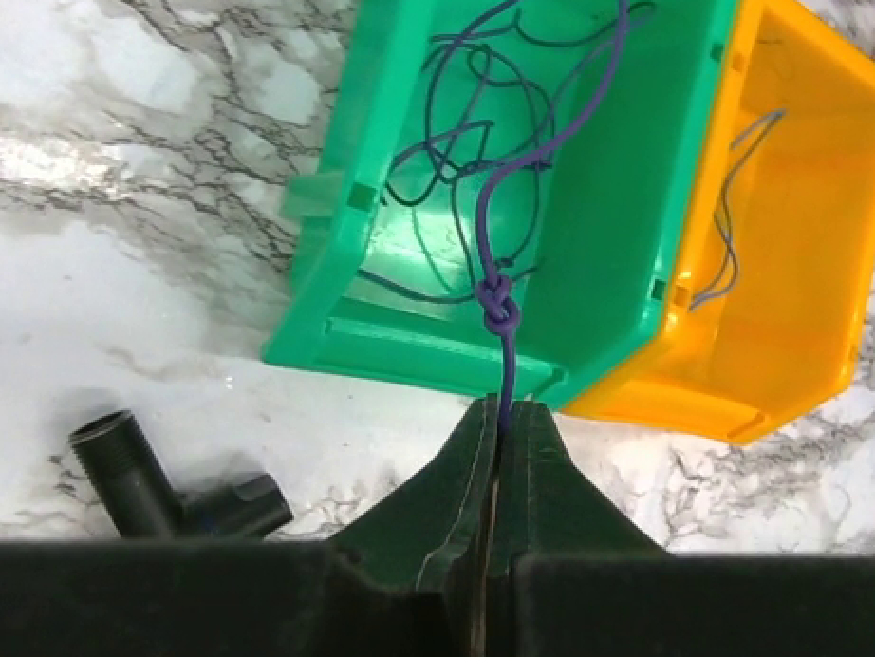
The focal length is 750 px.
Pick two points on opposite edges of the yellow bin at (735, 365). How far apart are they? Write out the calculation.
Actual size ≈ 18.0 cm
Edges: (693, 431), (852, 47)
Size in pixels = √((852 − 693)² + (431 − 47)²) = 416 px
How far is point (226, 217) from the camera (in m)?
0.259
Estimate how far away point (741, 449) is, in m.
0.418
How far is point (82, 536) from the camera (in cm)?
24.6
